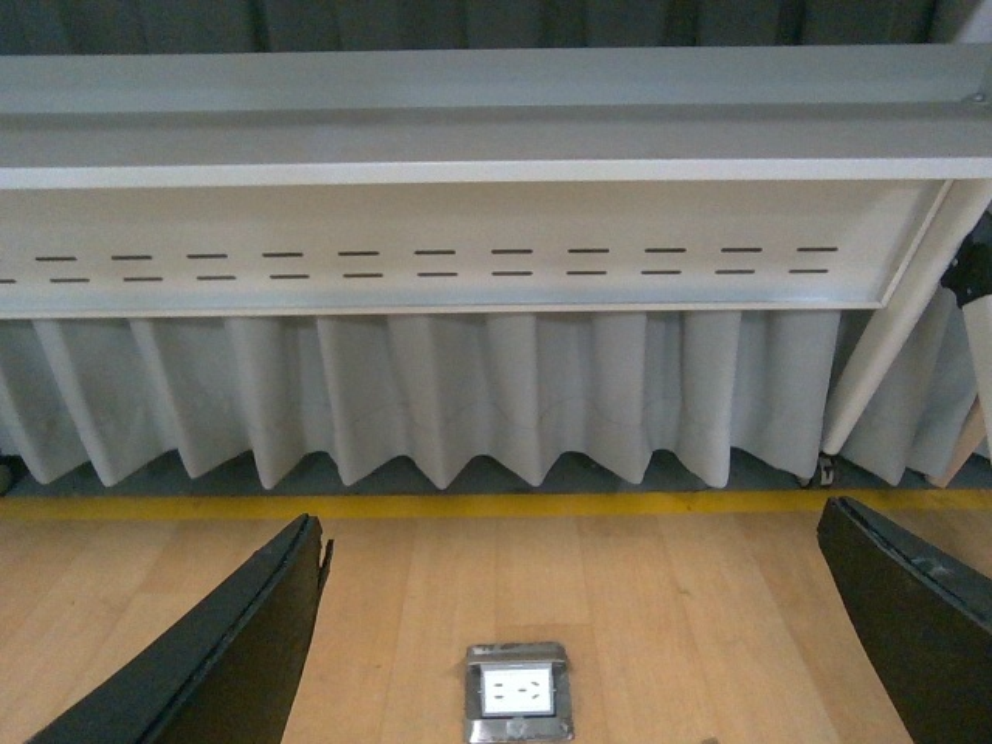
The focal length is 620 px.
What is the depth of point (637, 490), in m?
0.965
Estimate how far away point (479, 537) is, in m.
0.884
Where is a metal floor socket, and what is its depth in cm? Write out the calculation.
Position in the image: (518, 696)
Edges: (465, 694), (569, 690)
Size in the image = √((569 − 465)² + (694 − 690)²) = 104 px
Real size ≈ 11.2 cm
Depth = focal length × real size / size in the image = 620 × 11.2 / 104 = 66.8 cm
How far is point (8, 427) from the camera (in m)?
0.905
